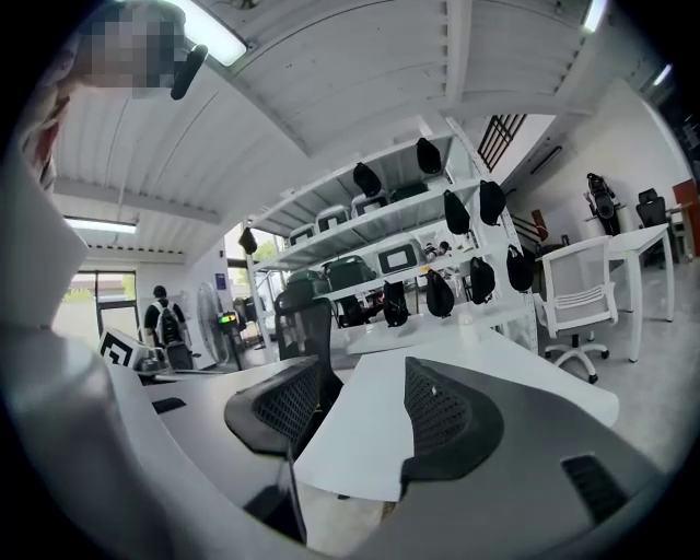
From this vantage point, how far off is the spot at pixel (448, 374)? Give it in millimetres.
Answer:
63 millimetres
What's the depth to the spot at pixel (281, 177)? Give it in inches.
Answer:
77.9 inches
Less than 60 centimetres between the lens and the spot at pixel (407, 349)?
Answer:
No
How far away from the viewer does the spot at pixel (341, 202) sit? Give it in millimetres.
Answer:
1494 millimetres
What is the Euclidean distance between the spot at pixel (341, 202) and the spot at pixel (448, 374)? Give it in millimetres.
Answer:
1636 millimetres
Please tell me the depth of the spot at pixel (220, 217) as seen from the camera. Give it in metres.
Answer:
2.354 metres
